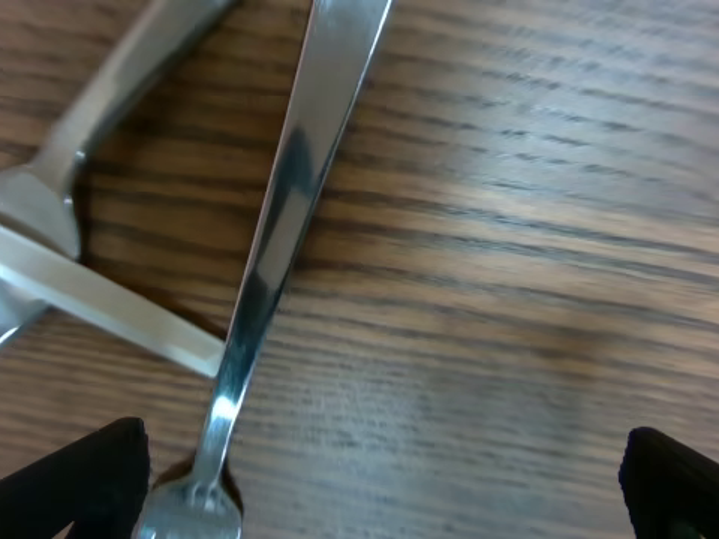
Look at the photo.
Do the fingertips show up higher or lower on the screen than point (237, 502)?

higher

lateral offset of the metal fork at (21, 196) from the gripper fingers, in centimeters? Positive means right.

-7.6

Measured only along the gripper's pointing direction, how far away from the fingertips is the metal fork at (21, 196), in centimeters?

2.7

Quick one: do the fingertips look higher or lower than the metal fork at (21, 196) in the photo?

lower

